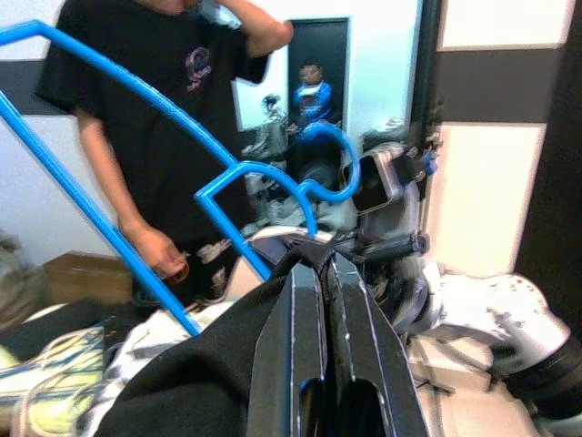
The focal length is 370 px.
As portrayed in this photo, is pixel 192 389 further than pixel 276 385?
Yes

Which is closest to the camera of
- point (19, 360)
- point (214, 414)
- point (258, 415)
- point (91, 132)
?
point (258, 415)

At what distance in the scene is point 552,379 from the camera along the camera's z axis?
0.272 metres

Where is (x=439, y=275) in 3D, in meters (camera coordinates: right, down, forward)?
(0.114, 0.045, 0.282)

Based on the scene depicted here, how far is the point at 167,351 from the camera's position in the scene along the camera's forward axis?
0.399 ft

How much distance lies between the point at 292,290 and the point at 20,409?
1.710 feet

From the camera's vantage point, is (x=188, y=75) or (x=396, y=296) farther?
(x=188, y=75)

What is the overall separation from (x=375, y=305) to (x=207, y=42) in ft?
3.182

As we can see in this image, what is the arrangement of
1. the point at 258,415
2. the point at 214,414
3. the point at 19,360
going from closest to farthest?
1. the point at 258,415
2. the point at 214,414
3. the point at 19,360

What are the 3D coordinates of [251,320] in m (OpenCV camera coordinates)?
(-0.012, 0.031, 0.111)

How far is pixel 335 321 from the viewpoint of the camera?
0.078 metres

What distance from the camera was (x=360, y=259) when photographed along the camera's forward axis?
0.248 metres

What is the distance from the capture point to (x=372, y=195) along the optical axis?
0.872ft

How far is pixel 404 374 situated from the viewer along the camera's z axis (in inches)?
2.57

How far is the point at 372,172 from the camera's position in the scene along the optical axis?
261mm

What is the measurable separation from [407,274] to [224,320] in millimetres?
180

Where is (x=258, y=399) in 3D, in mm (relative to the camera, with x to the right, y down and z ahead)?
(-6, 32, 64)

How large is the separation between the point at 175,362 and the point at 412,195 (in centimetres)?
20.7

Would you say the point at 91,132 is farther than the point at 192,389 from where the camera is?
Yes

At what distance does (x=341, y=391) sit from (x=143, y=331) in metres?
0.455

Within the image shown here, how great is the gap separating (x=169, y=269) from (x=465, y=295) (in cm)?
71.2

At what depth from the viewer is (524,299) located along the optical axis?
28.2 cm

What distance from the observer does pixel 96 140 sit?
0.826 metres
